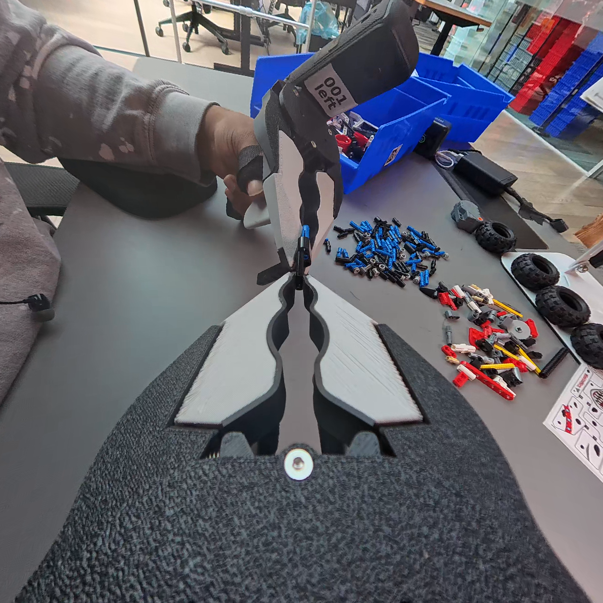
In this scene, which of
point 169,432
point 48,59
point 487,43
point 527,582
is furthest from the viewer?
point 487,43

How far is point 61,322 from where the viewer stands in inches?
8.13

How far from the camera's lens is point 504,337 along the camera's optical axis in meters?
0.292

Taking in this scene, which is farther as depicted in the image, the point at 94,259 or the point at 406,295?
the point at 406,295

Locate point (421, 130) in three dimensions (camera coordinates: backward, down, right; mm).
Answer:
(-472, -319, 224)

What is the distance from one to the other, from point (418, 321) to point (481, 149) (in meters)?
3.277

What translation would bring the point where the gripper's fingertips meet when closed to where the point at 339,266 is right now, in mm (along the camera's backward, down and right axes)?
(-154, -28, 47)

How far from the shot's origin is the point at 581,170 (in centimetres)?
289.7

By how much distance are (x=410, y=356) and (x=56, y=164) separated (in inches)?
34.47

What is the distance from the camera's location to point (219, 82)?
532mm

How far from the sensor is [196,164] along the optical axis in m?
0.269

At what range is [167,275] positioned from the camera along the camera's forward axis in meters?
0.250

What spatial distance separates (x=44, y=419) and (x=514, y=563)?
0.247 meters

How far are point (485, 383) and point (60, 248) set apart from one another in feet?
1.437

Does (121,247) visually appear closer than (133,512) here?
No

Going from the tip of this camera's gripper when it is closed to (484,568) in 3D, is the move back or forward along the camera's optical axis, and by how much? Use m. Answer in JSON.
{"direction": "back", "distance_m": 0.113}

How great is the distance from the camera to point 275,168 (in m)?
0.170

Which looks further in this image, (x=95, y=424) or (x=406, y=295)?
(x=406, y=295)

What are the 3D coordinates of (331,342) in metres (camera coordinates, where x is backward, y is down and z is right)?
(-0.088, 0.014, 0.011)

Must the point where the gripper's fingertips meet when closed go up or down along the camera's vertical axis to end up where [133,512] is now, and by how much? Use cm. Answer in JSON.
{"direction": "down", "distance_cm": 5.2}

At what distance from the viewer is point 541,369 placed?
0.281 metres

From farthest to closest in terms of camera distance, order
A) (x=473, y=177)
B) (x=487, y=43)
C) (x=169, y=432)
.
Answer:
(x=487, y=43) → (x=473, y=177) → (x=169, y=432)

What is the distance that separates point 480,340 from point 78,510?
327 millimetres

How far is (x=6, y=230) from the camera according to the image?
0.202 metres

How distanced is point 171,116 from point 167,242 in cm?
12.4

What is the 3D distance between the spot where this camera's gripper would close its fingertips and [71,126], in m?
0.294

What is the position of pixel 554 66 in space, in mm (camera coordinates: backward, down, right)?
(-3277, -3049, 3273)
